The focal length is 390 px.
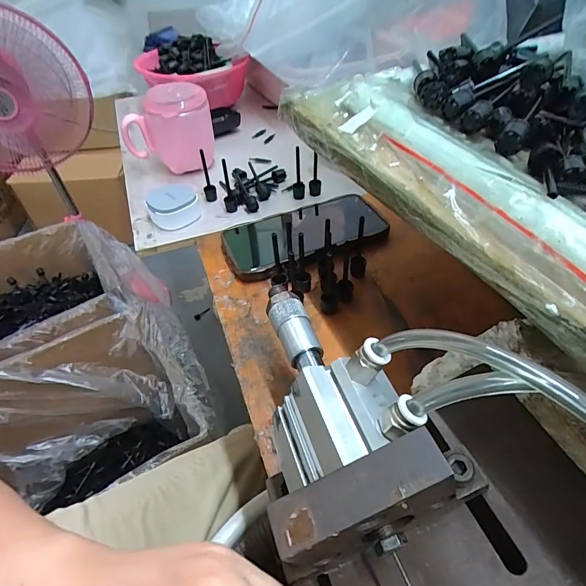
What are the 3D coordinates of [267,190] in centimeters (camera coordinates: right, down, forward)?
(-3.1, -12.7, 48.2)

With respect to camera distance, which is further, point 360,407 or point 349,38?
point 349,38

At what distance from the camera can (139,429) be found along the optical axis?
90.5 cm

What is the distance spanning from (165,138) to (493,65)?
14.19 inches

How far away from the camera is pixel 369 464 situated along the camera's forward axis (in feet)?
0.490

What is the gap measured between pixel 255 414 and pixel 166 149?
36.2 cm

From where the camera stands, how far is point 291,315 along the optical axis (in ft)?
0.797

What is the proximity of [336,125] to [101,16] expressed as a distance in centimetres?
122.2

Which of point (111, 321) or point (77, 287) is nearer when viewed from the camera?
point (111, 321)

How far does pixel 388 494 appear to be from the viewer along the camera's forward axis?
0.459 feet

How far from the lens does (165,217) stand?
0.430m

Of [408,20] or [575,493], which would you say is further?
[408,20]

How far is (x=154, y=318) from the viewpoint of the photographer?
69.8 cm

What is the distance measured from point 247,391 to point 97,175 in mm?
1263

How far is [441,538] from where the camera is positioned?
0.604 ft

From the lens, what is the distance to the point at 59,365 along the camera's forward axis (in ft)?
2.236

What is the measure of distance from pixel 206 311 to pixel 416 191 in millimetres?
1131

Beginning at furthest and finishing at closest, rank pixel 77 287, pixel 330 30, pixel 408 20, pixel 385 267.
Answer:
pixel 77 287, pixel 408 20, pixel 330 30, pixel 385 267

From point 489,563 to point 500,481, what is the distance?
3.7 centimetres

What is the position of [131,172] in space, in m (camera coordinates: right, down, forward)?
(-0.223, -0.166, 0.535)

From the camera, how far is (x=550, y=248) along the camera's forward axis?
0.500 feet

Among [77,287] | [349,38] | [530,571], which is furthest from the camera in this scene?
[77,287]

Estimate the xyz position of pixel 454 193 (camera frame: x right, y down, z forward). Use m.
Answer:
(0.079, -0.049, 0.191)
